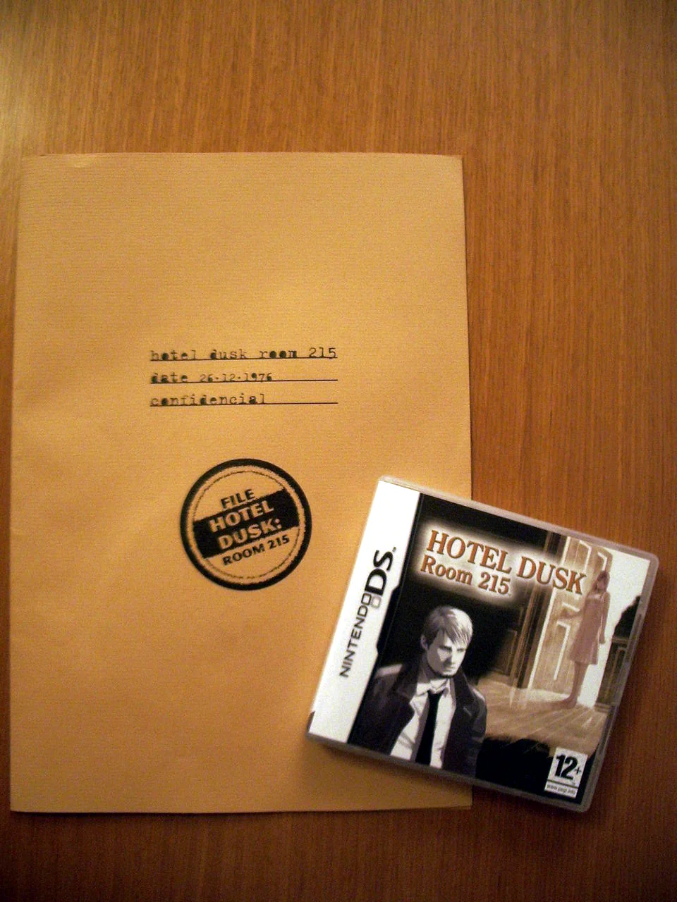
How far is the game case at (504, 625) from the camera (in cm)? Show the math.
Edges: (341, 607), (624, 691)
Physical size ~ 13.9 cm
Size in pixels = sqrt((624 - 341)**2 + (691 - 607)**2) = 295 px
Focal length ~ 910 px
Distance from the camera = focal length * physical size / size in pixels = 910 * 13.9 / 295 = 42.9 cm
